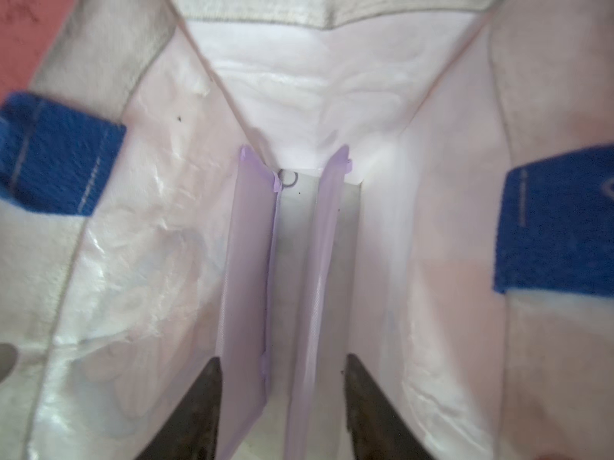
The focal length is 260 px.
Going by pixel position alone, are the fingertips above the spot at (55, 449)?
yes
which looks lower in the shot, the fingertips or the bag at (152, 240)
the fingertips
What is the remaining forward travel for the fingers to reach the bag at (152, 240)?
about 6.1 centimeters
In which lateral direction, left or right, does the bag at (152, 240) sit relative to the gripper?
left
